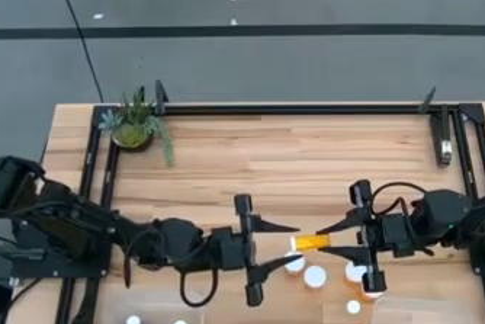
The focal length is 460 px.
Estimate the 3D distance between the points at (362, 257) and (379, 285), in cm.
4.9
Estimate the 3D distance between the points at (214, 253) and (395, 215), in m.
0.291
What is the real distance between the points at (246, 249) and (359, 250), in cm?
18.4
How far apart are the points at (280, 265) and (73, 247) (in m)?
0.419
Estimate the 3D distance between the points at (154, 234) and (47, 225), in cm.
24.8
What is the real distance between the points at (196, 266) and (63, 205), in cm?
22.2
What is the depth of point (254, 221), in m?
0.738
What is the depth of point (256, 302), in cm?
72.9
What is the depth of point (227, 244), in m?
0.687
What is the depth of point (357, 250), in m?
0.736
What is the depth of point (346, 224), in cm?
74.8
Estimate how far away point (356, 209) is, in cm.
74.5
